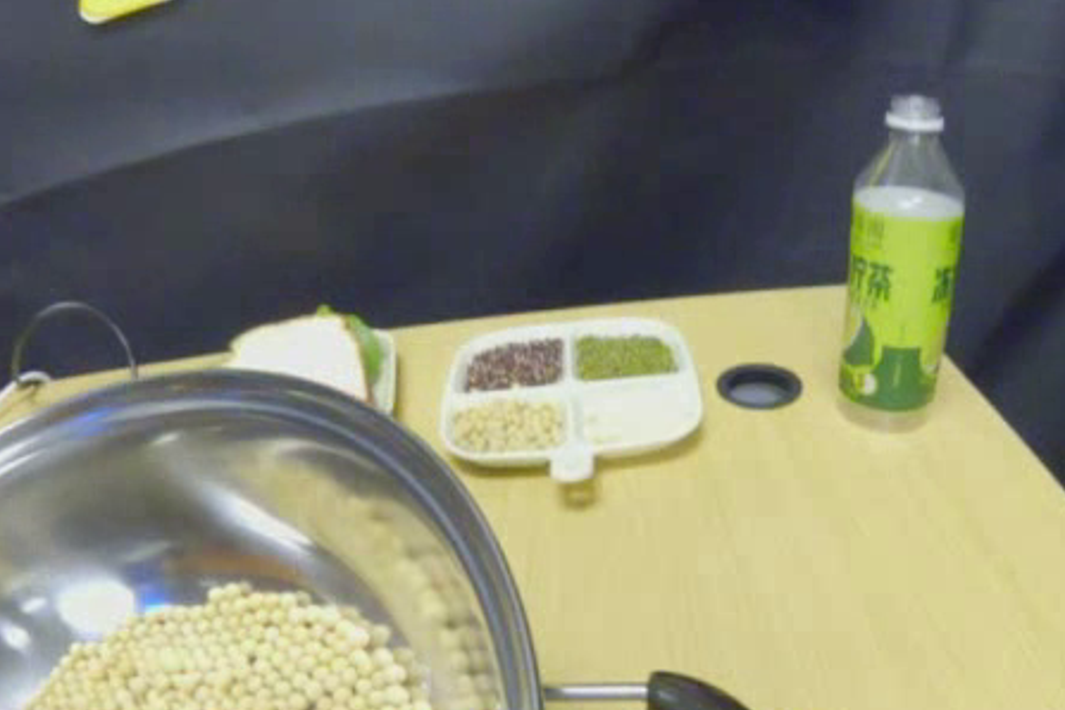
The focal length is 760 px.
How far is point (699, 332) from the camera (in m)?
0.558
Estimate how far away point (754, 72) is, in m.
0.617
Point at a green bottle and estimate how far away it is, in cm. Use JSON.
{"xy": [901, 251], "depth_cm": 37.0}
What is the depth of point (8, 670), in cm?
19.5
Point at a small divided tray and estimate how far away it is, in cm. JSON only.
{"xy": [553, 418], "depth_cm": 45.0}
